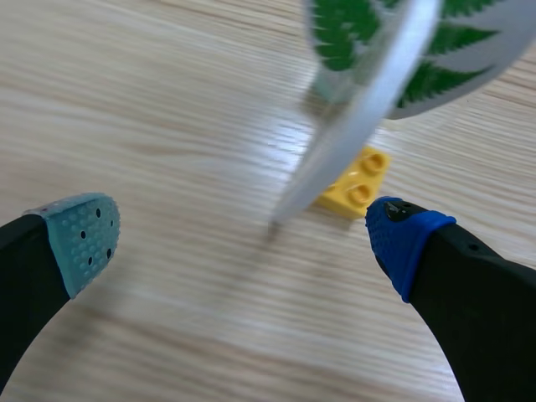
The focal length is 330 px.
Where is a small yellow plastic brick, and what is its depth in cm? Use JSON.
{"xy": [356, 185], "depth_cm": 15.1}
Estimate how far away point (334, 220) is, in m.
0.169
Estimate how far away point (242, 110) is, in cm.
17.6
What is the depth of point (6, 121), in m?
0.167
